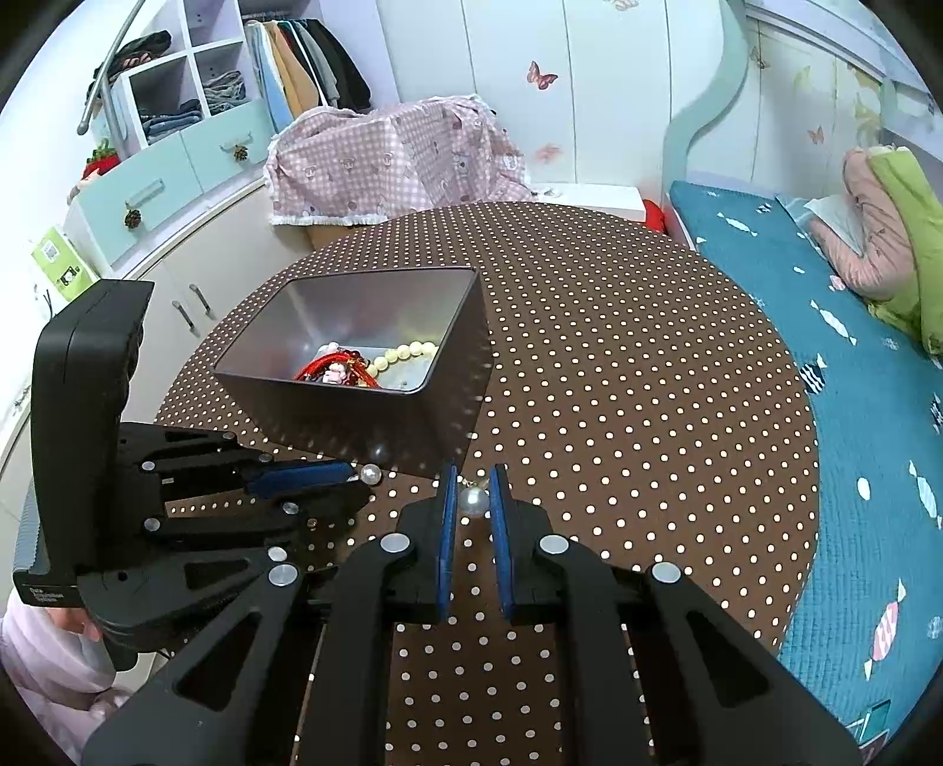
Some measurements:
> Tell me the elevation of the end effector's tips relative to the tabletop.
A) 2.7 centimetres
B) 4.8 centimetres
B) 4.8 centimetres
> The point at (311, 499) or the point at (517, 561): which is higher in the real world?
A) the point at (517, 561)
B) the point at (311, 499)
A) the point at (517, 561)
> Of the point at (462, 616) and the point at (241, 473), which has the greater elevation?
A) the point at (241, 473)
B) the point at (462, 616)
A) the point at (241, 473)
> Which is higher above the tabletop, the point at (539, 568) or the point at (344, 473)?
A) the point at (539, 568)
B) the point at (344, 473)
A) the point at (539, 568)
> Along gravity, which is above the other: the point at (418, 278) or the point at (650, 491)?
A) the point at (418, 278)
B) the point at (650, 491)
A) the point at (418, 278)
